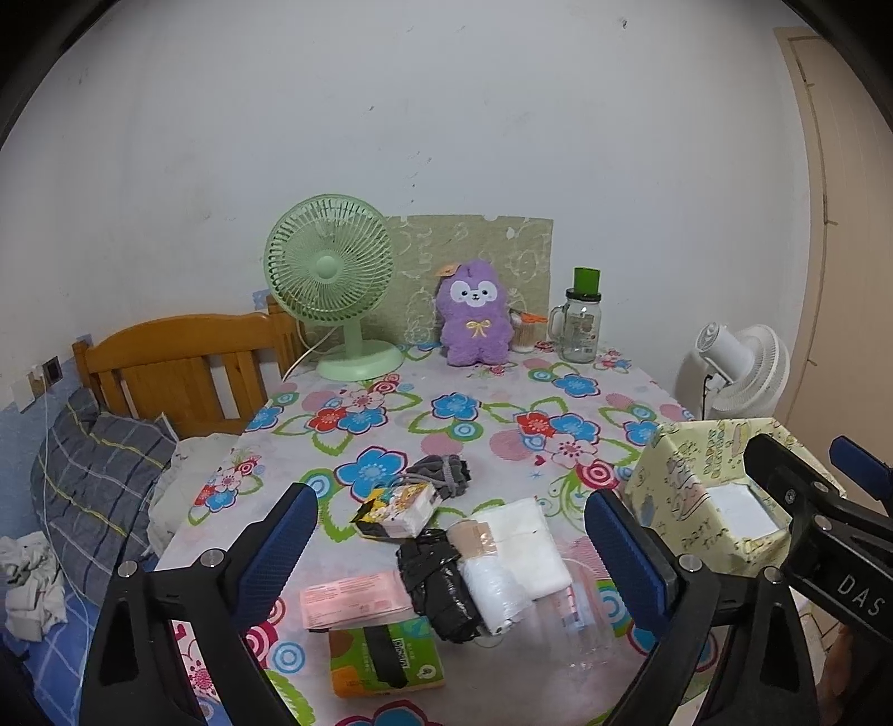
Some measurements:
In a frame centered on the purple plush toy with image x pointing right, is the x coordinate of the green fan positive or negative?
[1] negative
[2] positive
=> 1
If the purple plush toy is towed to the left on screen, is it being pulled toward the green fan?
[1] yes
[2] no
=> 1
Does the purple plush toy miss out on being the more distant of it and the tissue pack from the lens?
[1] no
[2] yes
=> 1
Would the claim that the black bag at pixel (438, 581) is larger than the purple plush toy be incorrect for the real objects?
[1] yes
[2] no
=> 1
